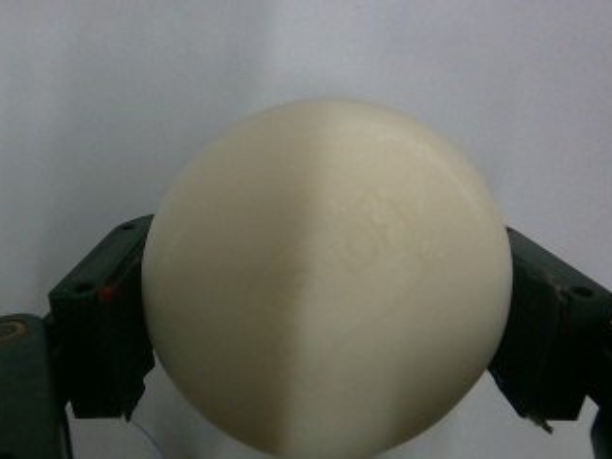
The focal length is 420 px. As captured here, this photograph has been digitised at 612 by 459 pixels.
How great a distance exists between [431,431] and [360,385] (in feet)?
0.216

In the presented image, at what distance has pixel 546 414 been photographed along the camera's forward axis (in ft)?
0.244

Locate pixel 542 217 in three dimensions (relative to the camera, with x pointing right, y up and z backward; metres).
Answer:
(0.059, 0.003, -0.110)

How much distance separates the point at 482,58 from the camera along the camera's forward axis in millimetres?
103

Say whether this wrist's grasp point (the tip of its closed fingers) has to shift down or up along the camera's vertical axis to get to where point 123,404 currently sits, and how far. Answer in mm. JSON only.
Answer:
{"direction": "down", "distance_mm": 23}

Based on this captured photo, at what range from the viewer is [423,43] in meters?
0.101

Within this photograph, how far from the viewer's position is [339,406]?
6.6 centimetres

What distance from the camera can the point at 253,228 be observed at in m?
0.063

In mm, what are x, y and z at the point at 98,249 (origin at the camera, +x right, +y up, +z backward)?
(-39, -4, -75)

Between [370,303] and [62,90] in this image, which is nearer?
[370,303]

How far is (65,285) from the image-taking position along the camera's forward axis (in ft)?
0.212

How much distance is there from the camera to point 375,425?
0.067 metres

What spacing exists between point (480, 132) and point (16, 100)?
0.115 meters

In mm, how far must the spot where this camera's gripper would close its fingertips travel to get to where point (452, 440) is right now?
65

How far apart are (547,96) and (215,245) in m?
0.090

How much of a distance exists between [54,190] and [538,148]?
0.398 ft

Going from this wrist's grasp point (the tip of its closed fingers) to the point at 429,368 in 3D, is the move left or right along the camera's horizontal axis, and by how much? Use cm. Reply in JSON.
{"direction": "right", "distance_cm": 1.9}

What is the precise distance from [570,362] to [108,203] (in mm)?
102

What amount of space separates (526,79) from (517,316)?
0.197 ft

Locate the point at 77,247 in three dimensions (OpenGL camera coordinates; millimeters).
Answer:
(-59, -5, -102)

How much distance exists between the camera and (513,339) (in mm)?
78

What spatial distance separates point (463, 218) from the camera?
0.217 feet

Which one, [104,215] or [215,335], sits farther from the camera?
[104,215]

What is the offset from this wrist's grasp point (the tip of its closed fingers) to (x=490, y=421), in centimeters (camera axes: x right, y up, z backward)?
(5.0, -4.5, -0.4)

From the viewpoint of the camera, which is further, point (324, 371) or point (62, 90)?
point (62, 90)
